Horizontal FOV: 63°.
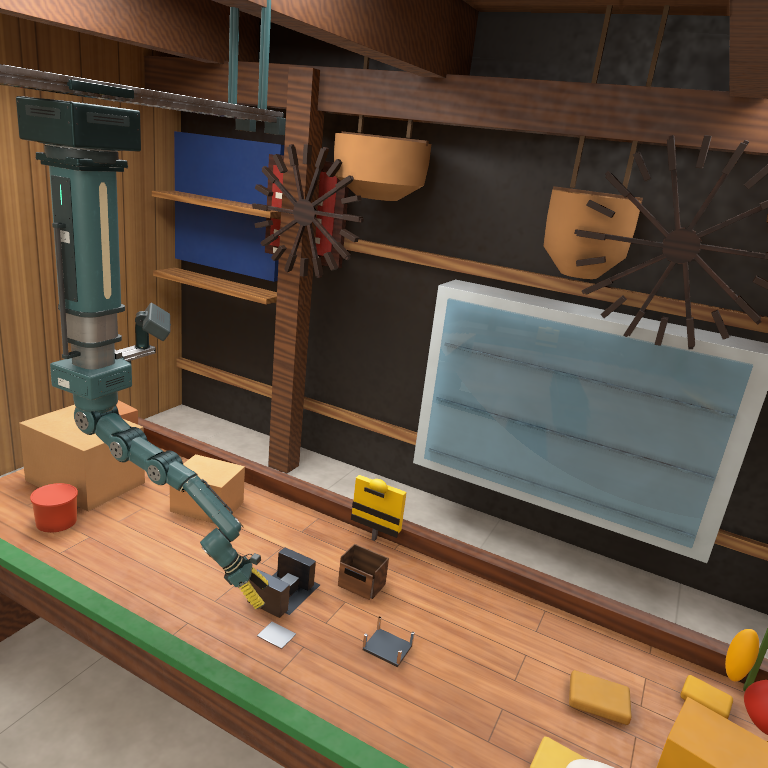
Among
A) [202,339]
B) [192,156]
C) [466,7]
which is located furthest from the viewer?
[202,339]

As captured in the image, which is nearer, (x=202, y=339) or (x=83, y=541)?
(x=83, y=541)

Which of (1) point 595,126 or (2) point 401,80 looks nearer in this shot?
(1) point 595,126

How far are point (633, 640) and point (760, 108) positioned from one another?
242.8 centimetres

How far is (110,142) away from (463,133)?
266.2 centimetres

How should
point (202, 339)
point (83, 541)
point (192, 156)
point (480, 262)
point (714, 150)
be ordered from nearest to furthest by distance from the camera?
point (83, 541) < point (714, 150) < point (480, 262) < point (192, 156) < point (202, 339)

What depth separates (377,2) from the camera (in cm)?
272.9

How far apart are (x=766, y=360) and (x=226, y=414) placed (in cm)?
406.9

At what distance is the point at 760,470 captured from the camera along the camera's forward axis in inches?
142.24

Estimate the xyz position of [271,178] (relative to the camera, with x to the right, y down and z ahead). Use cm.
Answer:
(-70.5, -128.7, 393.3)

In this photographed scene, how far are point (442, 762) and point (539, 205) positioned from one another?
307.2 cm

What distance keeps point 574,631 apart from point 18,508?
222.0 cm

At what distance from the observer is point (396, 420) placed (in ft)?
15.363

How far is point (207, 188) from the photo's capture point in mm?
4783

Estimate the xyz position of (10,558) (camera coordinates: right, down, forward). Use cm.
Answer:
(-131.8, 61.6, 221.6)

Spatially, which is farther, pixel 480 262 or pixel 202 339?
pixel 202 339

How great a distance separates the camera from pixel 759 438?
3.571 m

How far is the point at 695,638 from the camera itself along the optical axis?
215.4 cm

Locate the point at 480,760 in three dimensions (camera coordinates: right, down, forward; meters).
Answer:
(0.264, 1.029, 1.716)

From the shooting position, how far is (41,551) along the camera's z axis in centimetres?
232.2

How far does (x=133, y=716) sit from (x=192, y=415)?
3.129 meters

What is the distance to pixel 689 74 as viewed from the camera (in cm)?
327.2

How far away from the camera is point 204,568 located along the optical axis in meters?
2.334
